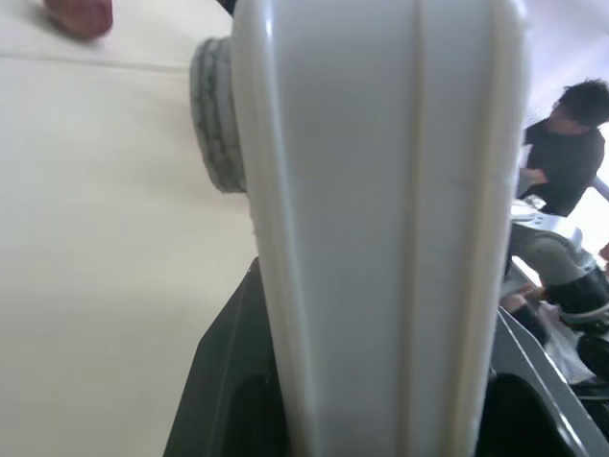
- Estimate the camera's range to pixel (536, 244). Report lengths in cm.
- about 36.1 cm
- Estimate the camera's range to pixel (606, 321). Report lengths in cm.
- about 38.9 cm
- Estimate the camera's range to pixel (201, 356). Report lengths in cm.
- about 6.2 cm
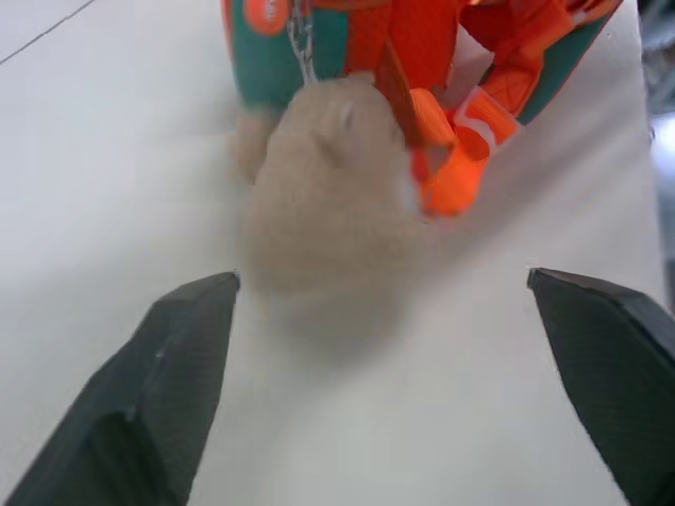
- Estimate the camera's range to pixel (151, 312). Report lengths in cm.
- about 7.4 cm
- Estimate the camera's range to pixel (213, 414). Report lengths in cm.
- about 8.4 cm
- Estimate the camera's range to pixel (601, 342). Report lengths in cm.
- about 7.4 cm
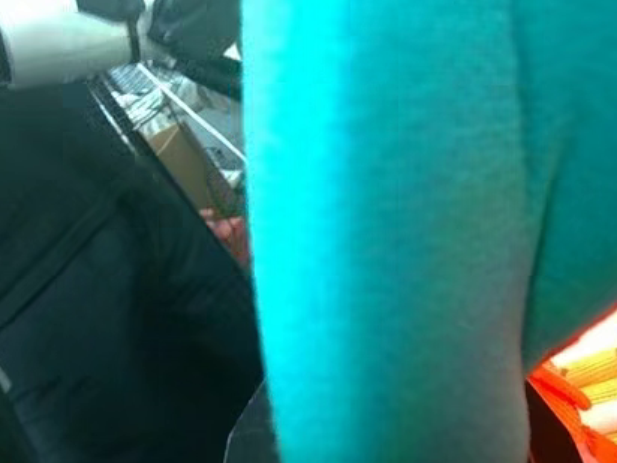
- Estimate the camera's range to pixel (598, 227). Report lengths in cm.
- about 5.6 cm
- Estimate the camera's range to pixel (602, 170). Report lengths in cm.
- about 5.4 cm
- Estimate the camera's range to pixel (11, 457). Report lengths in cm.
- about 25.1 cm
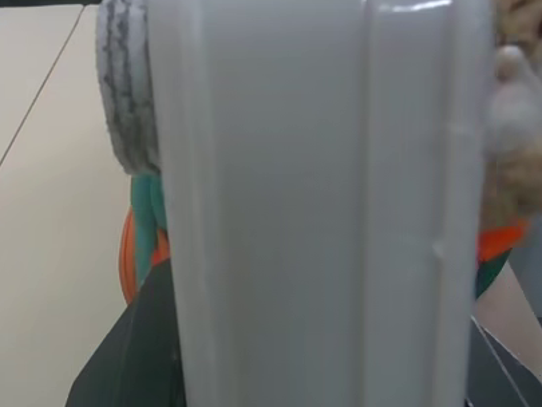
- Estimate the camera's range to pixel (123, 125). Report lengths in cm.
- about 6.3 cm
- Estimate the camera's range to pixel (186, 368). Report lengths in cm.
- about 5.9 cm
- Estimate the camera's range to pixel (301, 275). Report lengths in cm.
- about 5.9 cm
